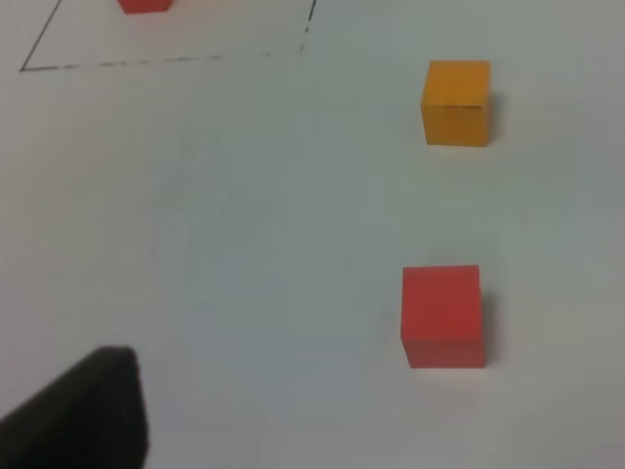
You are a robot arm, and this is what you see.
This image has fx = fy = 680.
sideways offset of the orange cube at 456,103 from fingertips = right by 5.6 centimeters
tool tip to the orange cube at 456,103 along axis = 32.5 centimeters
